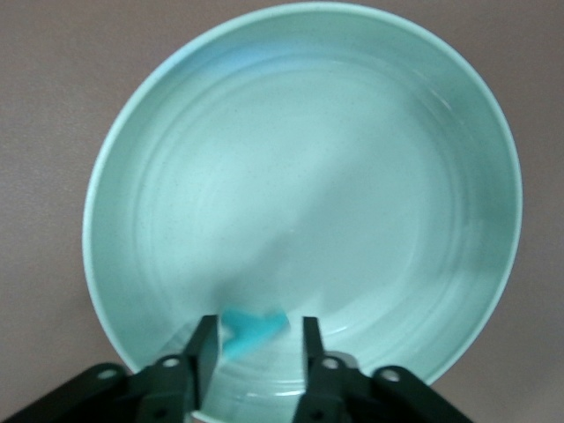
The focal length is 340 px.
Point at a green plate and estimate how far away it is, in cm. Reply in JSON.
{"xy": [370, 176], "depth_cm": 16.8}
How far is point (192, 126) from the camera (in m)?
0.145
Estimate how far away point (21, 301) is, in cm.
16.0
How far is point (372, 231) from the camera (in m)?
0.176
